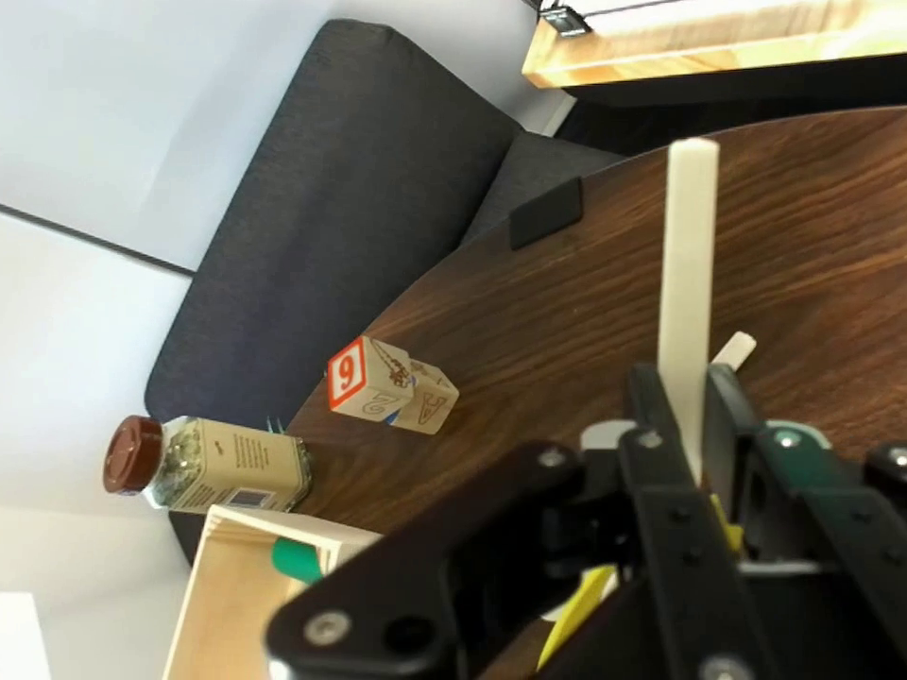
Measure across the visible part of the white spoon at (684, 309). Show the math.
True span ≈ 1.2 cm
Endpoints: (660, 308), (711, 311)
Apparent span = √((711 - 660)² + (311 - 308)²) = 51 px
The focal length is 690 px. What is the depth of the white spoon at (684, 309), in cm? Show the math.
Distance = focal length × true span / apparent span = 690 × 1.2 / 51 = 16.2 cm
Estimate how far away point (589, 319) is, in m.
0.34
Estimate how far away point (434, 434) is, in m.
0.39
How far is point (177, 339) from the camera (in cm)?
141.6
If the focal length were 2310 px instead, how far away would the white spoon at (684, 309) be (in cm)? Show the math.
Distance = focal length × true span / apparent span = 2310 × 1.2 / 51 = 54.4 cm
